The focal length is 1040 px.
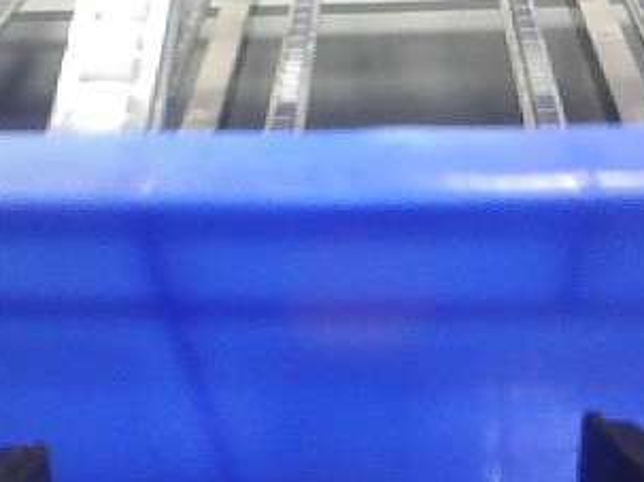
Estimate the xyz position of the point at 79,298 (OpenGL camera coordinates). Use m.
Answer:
(-0.044, -0.010, -0.188)

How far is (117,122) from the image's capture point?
40.7cm

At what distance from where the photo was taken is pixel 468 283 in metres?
0.180

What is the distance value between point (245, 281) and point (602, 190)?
0.202ft

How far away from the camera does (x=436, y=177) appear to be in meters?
0.165

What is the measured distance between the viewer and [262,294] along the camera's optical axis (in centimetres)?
18.5

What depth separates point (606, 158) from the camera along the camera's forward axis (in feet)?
0.542

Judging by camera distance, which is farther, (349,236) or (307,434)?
(307,434)

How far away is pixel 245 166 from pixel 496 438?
94mm

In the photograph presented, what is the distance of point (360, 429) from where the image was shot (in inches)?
8.87

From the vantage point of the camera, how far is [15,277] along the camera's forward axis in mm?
183

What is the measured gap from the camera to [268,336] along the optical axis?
0.644 feet

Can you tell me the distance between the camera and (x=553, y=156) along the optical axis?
0.166 metres

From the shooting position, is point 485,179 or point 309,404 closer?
point 485,179

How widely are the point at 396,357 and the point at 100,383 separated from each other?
6.1cm

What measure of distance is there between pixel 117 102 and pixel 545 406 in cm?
25.2

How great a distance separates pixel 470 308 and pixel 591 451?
7.6cm

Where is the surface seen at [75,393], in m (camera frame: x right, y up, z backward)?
(-0.051, -0.032, -0.217)

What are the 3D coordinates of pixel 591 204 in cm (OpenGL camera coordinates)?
(4.2, 0.6, -16.3)

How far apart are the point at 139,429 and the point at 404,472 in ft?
0.202
